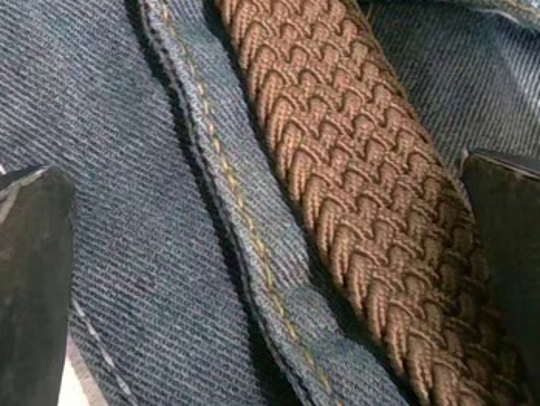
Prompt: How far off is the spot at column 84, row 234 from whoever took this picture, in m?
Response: 0.096 meters

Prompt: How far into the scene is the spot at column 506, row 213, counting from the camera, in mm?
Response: 91 millimeters

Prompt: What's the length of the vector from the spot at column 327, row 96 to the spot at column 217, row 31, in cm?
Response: 2.3 centimeters

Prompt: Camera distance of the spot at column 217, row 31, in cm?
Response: 11.0 centimeters

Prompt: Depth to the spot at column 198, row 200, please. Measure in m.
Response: 0.103 meters

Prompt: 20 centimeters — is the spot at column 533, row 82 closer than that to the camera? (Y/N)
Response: Y

